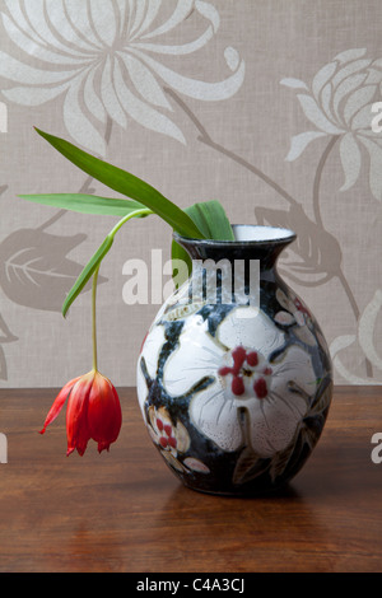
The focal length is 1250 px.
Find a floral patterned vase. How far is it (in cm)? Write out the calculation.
Pixel: (234, 370)
Endpoints: (232, 493), (240, 225)
Span in pixels = √((240 - 232)² + (493 - 225)²) = 268 px
True span ≈ 19.4 cm
Depth = focal length · true span / span in pixels = 1250 · 19.4 / 268 = 90.5 cm
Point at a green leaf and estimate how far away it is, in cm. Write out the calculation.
Pixel: (126, 185)
Endpoints: (36, 129), (201, 234)
Span in pixels = √((201 - 36)² + (234 - 129)²) = 196 px
True span ≈ 14.5 cm
Depth = focal length · true span / span in pixels = 1250 · 14.5 / 196 = 92.5 cm
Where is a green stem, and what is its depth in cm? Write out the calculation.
Pixel: (96, 278)
Endpoints: (93, 369), (127, 214)
Span in pixels = √((127 - 93)² + (369 - 214)²) = 159 px
True span ≈ 12.1 cm
Depth = focal length · true span / span in pixels = 1250 · 12.1 / 159 = 95.1 cm
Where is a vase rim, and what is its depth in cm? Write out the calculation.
Pixel: (247, 236)
Endpoints: (175, 239), (296, 234)
Span in pixels = √((296 - 175)² + (239 - 234)²) = 121 px
True span ≈ 9.4 cm
Depth = focal length · true span / span in pixels = 1250 · 9.4 / 121 = 97.1 cm
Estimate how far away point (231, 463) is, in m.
0.913
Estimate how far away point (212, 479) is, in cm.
92.8
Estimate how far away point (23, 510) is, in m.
0.918
